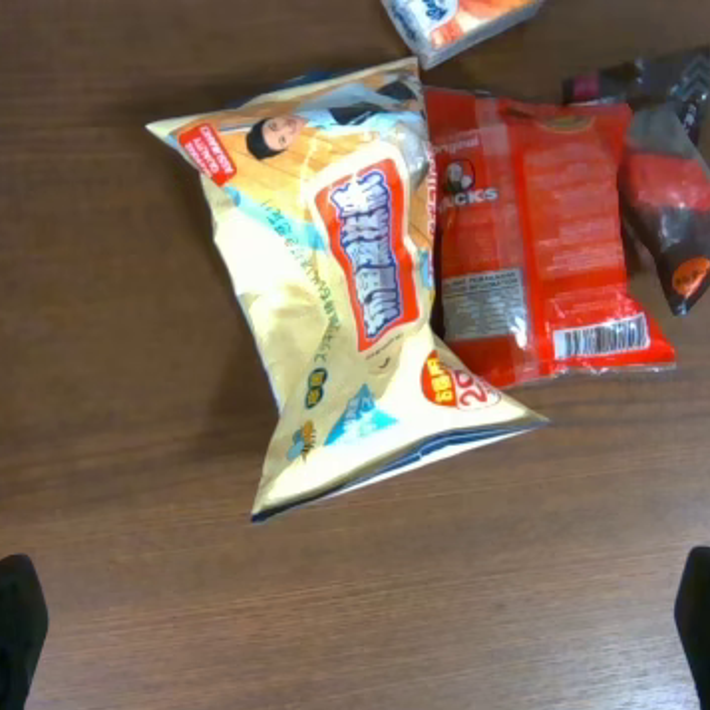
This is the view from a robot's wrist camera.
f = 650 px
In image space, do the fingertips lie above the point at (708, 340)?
Nope.
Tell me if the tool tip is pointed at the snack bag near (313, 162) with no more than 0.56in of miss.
Nope
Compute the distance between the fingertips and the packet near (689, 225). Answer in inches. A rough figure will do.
Around 12in to the packet near (689, 225).
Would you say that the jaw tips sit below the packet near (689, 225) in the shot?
Yep.
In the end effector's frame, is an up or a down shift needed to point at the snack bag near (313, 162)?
The gripper should go up.
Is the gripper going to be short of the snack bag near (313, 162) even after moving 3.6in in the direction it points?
Yep
